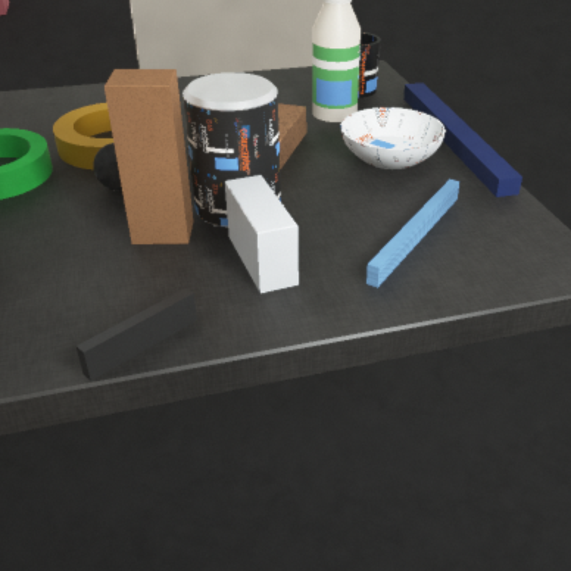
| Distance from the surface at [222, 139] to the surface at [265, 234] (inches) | 4 |
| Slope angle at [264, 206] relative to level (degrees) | 0 |
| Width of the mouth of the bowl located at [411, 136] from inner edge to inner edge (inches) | 4 |
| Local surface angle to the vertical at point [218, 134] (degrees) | 0 |
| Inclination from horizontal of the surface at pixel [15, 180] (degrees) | 90 |
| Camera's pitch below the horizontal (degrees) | 36 |
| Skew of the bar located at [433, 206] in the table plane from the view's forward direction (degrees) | 34 |
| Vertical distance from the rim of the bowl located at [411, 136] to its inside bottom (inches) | 1 |
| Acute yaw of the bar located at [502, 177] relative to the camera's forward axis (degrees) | 11 |
